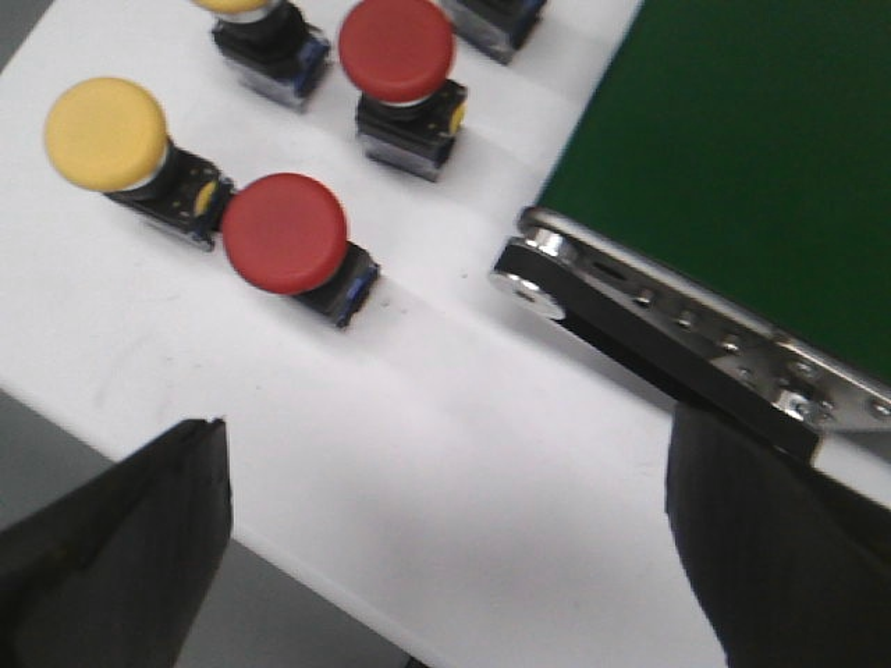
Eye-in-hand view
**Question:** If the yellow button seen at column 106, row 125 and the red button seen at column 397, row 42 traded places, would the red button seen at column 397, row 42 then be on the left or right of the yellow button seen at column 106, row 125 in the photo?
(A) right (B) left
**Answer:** (B) left

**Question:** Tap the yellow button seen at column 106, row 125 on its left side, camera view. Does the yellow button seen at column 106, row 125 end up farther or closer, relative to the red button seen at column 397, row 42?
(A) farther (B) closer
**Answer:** (B) closer

